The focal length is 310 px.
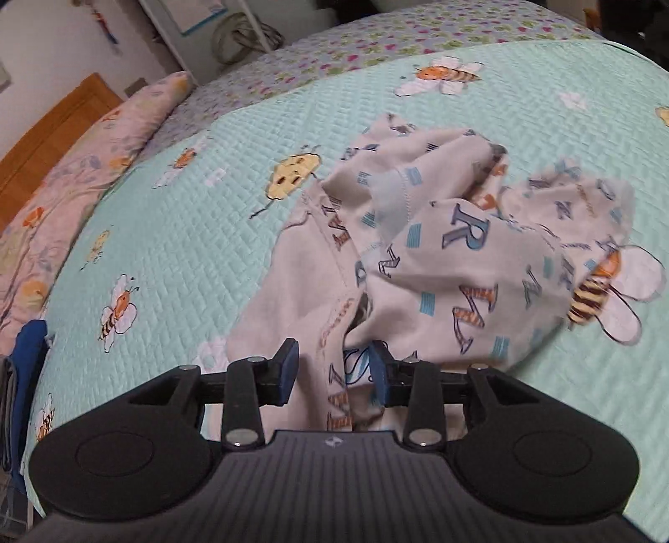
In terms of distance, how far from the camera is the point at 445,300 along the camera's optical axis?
13.6 centimetres

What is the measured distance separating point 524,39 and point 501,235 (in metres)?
0.655

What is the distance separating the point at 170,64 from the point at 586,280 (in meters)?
2.862

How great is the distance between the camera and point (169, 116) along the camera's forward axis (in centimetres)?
119.2

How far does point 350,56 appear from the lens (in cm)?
66.2

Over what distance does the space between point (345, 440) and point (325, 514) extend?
0.065ft

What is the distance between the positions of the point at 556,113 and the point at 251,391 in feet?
1.372

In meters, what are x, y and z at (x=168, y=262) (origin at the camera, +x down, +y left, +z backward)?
(-0.014, 0.231, -0.386)

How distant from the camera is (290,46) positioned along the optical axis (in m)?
1.064

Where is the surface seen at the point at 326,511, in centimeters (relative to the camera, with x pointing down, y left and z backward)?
(3.8, 0.2, -3.9)

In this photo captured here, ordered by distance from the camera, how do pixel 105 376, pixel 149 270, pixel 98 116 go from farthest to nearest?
pixel 98 116
pixel 149 270
pixel 105 376

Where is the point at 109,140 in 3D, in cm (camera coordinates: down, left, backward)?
(-54.0, 92.0, -93.2)

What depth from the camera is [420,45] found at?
0.557 metres

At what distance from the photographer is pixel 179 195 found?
50.7 centimetres

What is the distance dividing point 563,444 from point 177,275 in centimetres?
40.1

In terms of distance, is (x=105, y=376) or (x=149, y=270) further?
(x=149, y=270)

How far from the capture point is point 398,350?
0.139m

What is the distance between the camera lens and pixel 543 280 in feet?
0.433

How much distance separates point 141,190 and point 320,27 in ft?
6.016

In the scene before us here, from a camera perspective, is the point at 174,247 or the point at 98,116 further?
the point at 98,116

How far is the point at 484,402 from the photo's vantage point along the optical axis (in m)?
0.067

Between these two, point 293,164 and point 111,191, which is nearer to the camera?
point 293,164

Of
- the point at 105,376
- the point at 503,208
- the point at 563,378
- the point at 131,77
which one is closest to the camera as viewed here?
the point at 563,378
